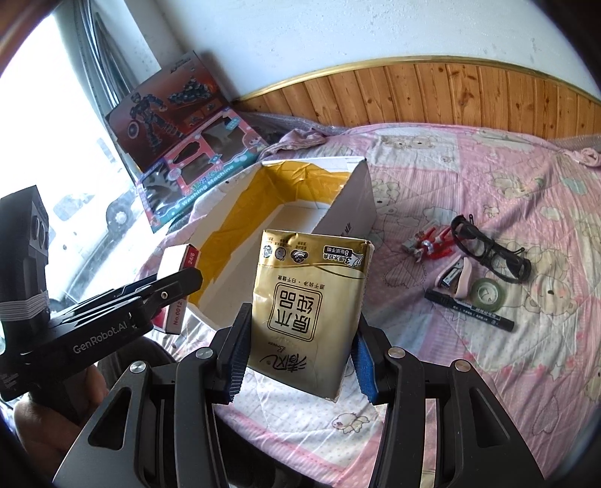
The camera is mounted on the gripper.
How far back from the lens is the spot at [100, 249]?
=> 127.5 in
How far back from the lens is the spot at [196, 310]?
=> 9.8 in
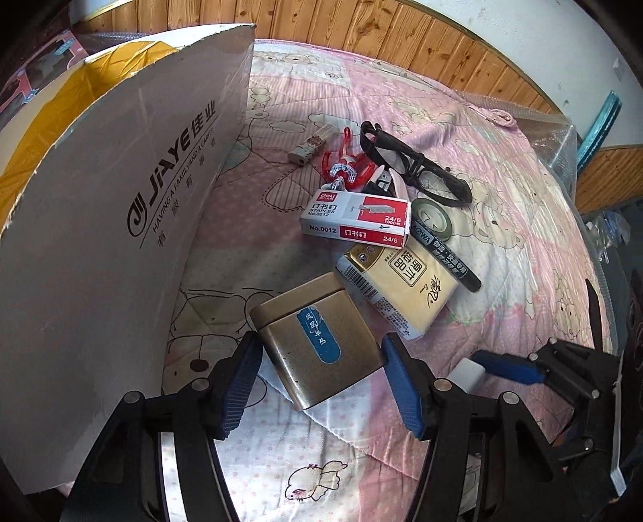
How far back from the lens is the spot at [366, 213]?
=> 6.0 in
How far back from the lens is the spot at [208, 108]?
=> 4.7 in
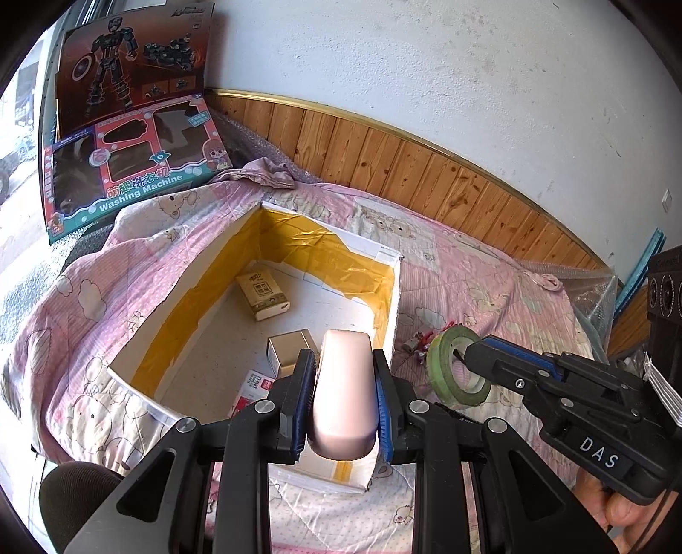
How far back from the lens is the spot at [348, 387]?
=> 3.5 in
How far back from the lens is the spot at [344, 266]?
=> 15.9 in
